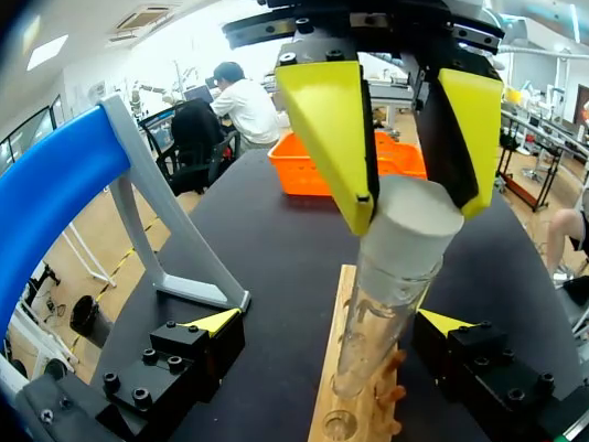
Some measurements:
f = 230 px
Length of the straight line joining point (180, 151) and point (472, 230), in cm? Around 141.6 cm, point to point.
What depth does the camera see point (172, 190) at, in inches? I'd estimate 50.6 in.
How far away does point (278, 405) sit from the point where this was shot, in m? Roughly 0.181 m from the viewpoint.
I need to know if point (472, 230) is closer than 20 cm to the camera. Nope.
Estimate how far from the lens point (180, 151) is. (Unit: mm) The camera is 1235 mm from point (180, 151).
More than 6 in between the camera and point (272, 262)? Yep.
